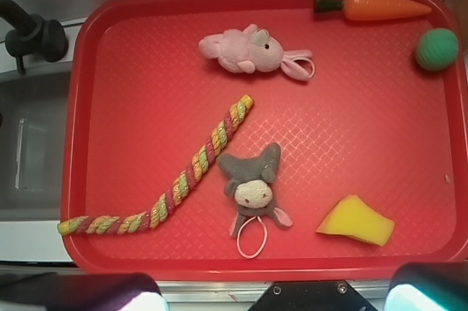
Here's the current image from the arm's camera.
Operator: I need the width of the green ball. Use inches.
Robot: 1.7
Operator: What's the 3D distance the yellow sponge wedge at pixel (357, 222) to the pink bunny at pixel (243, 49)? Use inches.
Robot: 8.0
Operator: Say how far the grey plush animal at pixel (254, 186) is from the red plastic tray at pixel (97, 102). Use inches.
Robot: 8.3
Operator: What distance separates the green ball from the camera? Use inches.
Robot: 11.3
